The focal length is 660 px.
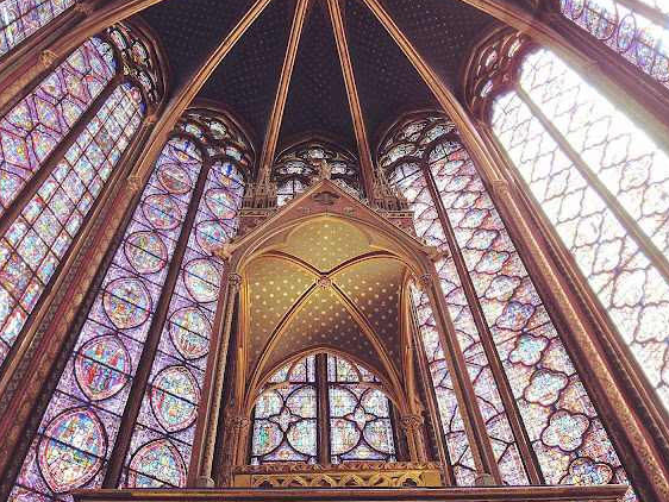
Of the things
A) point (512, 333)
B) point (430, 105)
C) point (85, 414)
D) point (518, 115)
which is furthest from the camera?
point (430, 105)

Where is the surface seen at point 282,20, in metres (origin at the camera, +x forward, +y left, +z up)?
(13.48, 1.05, 4.67)

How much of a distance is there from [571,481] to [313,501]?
368cm

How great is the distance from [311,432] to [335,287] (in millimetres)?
1959

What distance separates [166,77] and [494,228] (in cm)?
669

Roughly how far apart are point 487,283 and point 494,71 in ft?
15.7

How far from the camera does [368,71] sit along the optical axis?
1386 cm

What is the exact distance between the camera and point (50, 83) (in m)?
9.52

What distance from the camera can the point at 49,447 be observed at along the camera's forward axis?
6889 millimetres

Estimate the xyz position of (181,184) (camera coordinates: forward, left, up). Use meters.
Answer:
(11.47, 2.65, 1.14)

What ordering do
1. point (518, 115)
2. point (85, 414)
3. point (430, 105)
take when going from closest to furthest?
point (85, 414) < point (518, 115) < point (430, 105)

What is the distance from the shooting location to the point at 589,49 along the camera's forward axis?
376 inches

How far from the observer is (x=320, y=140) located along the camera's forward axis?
559 inches

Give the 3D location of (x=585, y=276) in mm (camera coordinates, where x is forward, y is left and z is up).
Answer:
(8476, -3171, -324)

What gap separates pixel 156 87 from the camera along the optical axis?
12.3 metres

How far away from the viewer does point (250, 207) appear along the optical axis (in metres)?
8.65

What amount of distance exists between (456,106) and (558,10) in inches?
87.8

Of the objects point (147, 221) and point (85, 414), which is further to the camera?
point (147, 221)

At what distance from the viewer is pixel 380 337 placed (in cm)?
847

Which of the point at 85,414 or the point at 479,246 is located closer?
the point at 85,414

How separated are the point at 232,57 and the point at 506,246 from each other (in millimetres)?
6851

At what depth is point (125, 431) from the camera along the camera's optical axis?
749 cm

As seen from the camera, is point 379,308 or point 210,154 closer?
point 379,308
